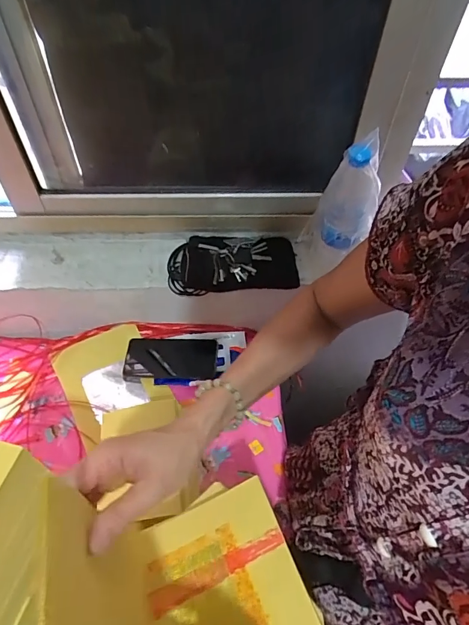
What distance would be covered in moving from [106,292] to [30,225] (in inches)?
7.26

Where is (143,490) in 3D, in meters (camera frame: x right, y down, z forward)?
(-0.067, 0.131, 0.300)

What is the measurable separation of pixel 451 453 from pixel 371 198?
0.431 metres

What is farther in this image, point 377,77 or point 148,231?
point 148,231

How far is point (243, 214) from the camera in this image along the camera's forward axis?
2.286 feet

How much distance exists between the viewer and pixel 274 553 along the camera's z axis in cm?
39.3

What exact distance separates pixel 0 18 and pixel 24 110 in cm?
12.2

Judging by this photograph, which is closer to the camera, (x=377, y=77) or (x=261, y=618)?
(x=261, y=618)

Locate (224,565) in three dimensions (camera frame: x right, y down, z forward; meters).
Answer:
(-0.010, 0.249, 0.403)

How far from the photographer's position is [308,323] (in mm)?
418

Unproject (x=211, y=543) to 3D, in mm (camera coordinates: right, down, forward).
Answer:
(-23, 235, 416)

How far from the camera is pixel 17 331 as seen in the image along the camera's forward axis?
30.89 inches

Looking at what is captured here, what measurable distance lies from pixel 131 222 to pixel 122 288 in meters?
0.119

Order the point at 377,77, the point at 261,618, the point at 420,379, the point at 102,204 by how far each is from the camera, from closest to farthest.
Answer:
the point at 420,379, the point at 261,618, the point at 377,77, the point at 102,204

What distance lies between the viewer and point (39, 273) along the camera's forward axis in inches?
27.89

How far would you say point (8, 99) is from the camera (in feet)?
2.011

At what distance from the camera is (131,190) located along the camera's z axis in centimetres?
67.3

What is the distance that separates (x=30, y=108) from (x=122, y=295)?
1.057ft

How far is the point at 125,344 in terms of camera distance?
2.509 ft

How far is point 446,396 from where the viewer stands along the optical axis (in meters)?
0.234

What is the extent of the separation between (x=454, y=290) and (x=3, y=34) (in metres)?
0.652

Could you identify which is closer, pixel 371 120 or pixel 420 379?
pixel 420 379

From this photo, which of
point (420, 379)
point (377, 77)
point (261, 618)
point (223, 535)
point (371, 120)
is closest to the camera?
point (420, 379)
